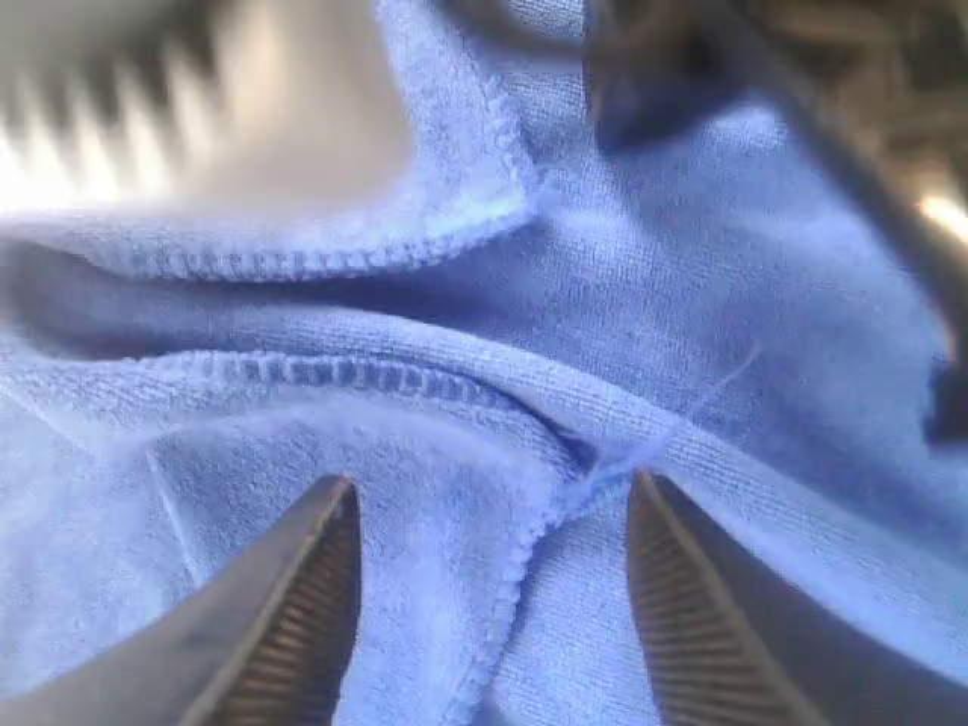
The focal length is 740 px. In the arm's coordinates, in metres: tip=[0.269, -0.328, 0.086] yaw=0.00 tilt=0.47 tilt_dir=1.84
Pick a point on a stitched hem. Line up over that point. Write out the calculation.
Stitched hem: pixel (521, 560)
Spot straight below the gripper: (518, 488)
Gap right in the image ≈ 0.000 m
Gap up in the image ≈ -0.016 m
Image right, in the arm's axes = (cos(yaw), sin(yaw)) = (cos(0.00), sin(0.00)) = (1.000, 0.000)
Image up, in the arm's axes = (-sin(yaw), cos(yaw)) = (0.000, 1.000)
Move = gap right · image right + gap up · image up = 0.000 · (1.000, 0.000) + (-0.016) · (0.000, 1.000) = (0.000, -0.016) m
New position = tip + move = (0.269, -0.328) + (0.000, -0.016) = (0.269, -0.344) m
Distance to move = √(0.000² + (-0.016)²) = 0.016 m
Lined up before moving (within 0.02 m)? 0.016 < 0.02, so yes
